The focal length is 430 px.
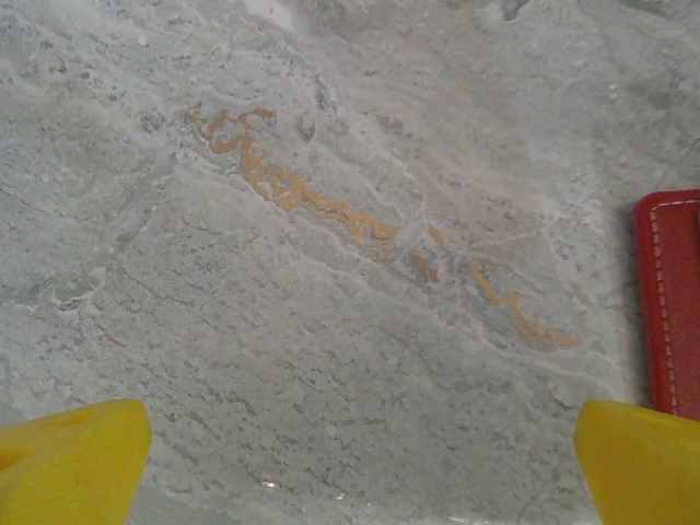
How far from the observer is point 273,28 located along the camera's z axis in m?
0.125

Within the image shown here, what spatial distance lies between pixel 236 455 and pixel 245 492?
1.0 centimetres

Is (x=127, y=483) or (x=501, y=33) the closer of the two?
(x=127, y=483)

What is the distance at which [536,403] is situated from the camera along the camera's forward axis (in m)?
0.110

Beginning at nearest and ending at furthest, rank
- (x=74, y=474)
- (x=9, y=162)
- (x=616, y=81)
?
1. (x=74, y=474)
2. (x=616, y=81)
3. (x=9, y=162)

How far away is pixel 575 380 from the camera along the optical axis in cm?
10.9

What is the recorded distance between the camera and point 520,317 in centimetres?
11.2

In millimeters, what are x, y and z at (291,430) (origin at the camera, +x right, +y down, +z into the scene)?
(-18, 46, 118)

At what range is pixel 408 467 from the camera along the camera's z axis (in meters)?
0.113

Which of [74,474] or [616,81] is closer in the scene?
[74,474]

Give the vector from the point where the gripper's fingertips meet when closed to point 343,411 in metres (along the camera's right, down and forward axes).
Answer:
(-0.004, 0.005, 0.023)

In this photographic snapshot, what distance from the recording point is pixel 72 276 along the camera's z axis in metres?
0.129

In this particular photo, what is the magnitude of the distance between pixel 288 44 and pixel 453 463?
125 mm

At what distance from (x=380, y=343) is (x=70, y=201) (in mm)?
103

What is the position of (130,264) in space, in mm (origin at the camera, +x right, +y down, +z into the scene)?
(-67, 0, 126)

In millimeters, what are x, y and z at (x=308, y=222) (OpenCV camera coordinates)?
(-13, -11, 120)

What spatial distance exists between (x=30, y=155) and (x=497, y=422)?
0.159m

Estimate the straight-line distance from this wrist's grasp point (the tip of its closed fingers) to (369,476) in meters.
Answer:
0.031

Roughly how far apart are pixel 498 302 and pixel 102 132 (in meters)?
0.127

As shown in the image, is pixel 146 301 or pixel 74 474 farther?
pixel 146 301

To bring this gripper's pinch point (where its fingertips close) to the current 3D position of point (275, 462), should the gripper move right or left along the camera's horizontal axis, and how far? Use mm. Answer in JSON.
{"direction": "left", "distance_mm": 23}

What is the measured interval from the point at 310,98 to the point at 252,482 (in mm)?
109

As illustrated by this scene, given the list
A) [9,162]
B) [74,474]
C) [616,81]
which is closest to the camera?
[74,474]

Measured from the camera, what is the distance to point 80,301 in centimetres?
12.8

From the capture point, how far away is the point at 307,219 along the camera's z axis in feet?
0.395

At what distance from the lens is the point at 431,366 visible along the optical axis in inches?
4.48

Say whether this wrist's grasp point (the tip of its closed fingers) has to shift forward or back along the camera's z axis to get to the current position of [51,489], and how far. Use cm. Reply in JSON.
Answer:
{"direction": "back", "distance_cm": 2.7}
